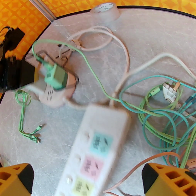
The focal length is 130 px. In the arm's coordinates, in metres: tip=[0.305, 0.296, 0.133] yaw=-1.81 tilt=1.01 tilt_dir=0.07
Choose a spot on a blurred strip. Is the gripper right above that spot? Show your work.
Blurred strip: at (95, 149)
Where the gripper would land: (119, 163)
Gap right in the image ≈ -0.032 m
Gap up in the image ≈ 0.027 m
Image right, in the arm's axes = (cos(yaw), sin(yaw)) = (cos(-1.81), sin(-1.81)) = (-0.237, -0.972)
Image up, in the arm's axes = (-sin(yaw), cos(yaw)) = (0.972, -0.237)
Move = gap right × image right + gap up × image up = -0.032 × (-0.237, -0.972) + 0.027 × (0.972, -0.237) = (0.034, 0.025) m
Target = tip + move = (0.305, 0.296) + (0.034, 0.025) = (0.339, 0.321) m
Distance to move = √(0.034² + 0.025²) = 0.042 m
Lined up (within 0.02 m)? 0.042 ≥ 0.02, so no
